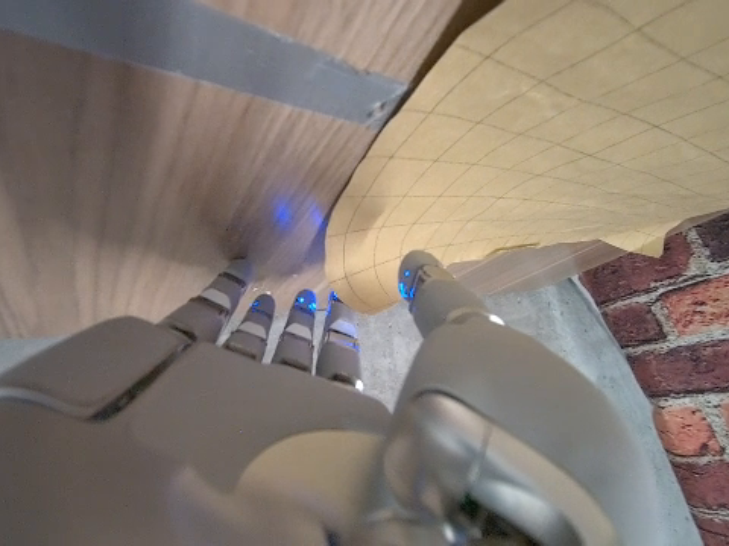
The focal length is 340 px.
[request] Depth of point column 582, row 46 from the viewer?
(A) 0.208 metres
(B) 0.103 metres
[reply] (B) 0.103 metres
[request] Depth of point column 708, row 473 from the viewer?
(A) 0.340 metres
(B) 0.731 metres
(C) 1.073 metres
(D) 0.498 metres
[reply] (D) 0.498 metres
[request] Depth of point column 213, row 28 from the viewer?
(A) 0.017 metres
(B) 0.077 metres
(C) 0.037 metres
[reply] (B) 0.077 metres
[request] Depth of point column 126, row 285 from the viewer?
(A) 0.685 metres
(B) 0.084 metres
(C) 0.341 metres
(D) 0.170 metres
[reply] (D) 0.170 metres
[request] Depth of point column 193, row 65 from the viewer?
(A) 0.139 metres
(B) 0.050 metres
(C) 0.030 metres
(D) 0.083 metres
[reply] (D) 0.083 metres
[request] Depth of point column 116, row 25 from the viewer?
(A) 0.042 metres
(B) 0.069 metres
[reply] (B) 0.069 metres
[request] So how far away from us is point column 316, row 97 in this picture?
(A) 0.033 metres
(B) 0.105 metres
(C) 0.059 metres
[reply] (B) 0.105 metres
